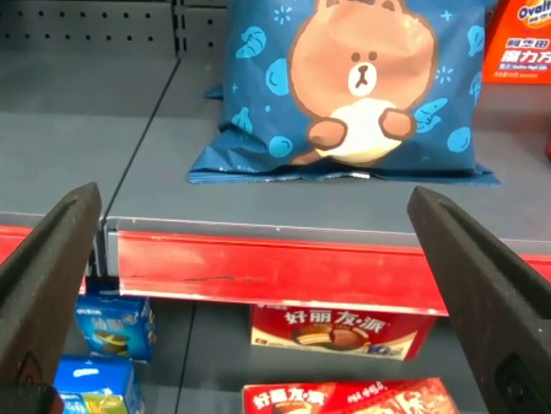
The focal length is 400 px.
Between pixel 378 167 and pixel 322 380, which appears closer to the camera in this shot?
pixel 378 167

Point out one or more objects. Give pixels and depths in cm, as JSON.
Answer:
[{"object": "bear-print bag", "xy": [354, 74], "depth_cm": 25.2}]

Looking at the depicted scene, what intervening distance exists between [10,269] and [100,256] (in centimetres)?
17.4

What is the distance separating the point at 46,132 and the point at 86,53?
0.189 meters

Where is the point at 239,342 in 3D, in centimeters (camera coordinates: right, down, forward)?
(-6.1, 22.6, 66.3)

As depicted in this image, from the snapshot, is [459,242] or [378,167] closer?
[459,242]

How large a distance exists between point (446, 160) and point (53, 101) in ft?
1.125

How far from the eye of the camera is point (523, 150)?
1.131 feet

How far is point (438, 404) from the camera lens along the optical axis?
0.506 m

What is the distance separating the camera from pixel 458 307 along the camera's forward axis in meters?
0.102

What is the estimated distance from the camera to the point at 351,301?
257 mm

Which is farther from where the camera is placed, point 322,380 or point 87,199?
point 322,380

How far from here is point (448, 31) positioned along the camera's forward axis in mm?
254

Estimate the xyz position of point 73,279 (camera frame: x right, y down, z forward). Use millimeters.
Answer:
(-50, 18, 93)

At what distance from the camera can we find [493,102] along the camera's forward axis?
416 mm

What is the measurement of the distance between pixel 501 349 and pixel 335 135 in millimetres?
192

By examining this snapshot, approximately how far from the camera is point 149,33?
1.481ft

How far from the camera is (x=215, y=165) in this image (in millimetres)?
282
